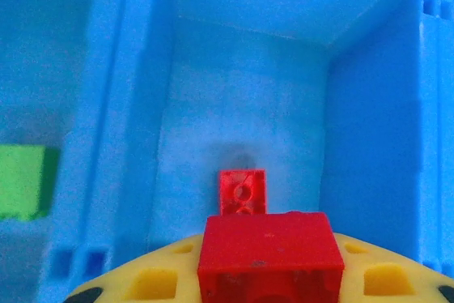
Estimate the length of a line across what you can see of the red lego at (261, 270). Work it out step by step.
Actual size ~ 2.8 cm
Edges: (198, 270), (343, 270)
Apparent size = 343 - 198 = 145 px
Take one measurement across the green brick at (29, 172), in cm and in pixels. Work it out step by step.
Actual size ~ 4.2 cm
Edges: (29, 146), (29, 219)
Apparent size = 219 - 146 = 73 px
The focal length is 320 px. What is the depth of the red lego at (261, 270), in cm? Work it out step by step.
Depth = focal length * actual size / apparent size = 320 * 2.8 / 145 = 6.2 cm
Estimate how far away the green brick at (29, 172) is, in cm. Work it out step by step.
Depth = focal length * actual size / apparent size = 320 * 4.2 / 73 = 18.4 cm
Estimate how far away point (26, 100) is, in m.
0.213
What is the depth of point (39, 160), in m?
0.181
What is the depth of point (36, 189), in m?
0.178
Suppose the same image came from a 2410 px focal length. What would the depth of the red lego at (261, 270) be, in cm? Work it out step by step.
Depth = focal length * actual size / apparent size = 2410 * 2.8 / 145 = 46.5 cm
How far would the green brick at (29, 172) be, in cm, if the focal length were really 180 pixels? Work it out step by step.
Depth = focal length * actual size / apparent size = 180 * 4.2 / 73 = 10.4 cm
